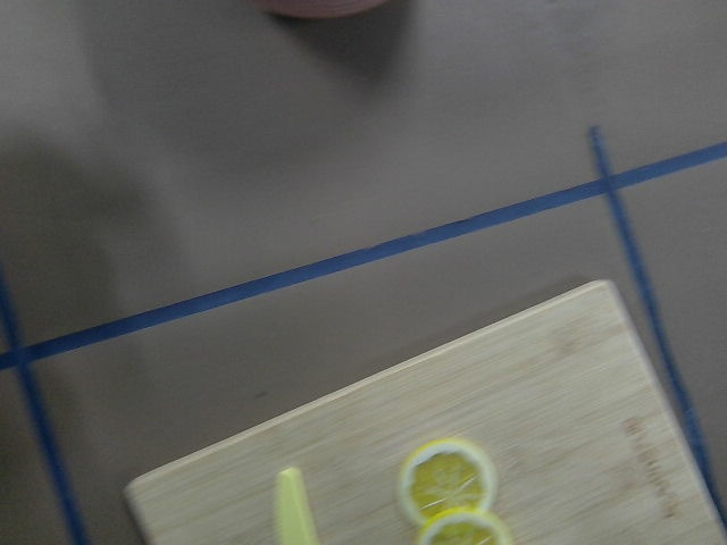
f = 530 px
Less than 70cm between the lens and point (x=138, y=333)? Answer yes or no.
Yes
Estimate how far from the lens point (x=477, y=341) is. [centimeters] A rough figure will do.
Approximately 33cm.
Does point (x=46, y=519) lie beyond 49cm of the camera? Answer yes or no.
No
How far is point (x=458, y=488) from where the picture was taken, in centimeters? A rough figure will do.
Point (x=458, y=488) sits about 33cm away.
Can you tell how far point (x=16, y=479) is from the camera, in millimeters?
Depth: 324mm.
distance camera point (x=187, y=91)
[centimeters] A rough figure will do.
That's 34cm.
